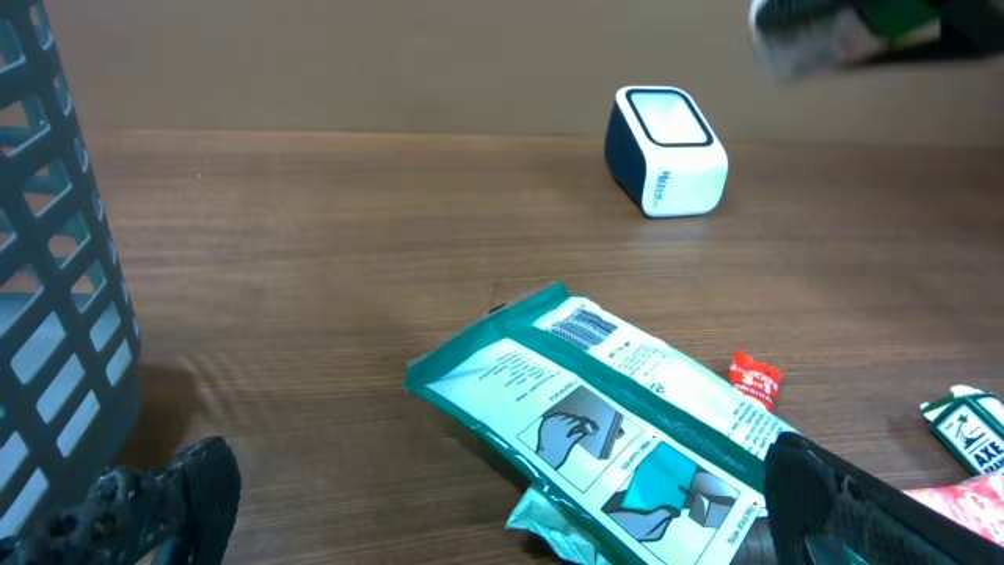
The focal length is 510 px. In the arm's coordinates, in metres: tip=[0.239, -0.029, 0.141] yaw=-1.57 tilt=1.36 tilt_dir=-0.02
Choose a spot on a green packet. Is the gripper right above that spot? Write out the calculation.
Green packet: at (643, 465)
Spot straight below the gripper: below the image
Gap right in the image ≈ 0.072 m
Gap up in the image ≈ 0.073 m
Image right, in the arm's axes = (cos(yaw), sin(yaw)) = (cos(-1.57), sin(-1.57)) = (0.001, -1.000)
Image up, in the arm's axes = (-sin(yaw), cos(yaw)) = (1.000, 0.001)
Move = gap right × image right + gap up × image up = 0.072 × (0.001, -1.000) + 0.073 × (1.000, 0.001) = (0.073, -0.072) m
Goal = tip + move = (0.239, -0.029) + (0.073, -0.072) = (0.312, -0.101) m
Length of the move = √(0.073² + (-0.072)²) = 0.103 m
Lined up (within 0.02 m)? 0.103 ≥ 0.02, so no
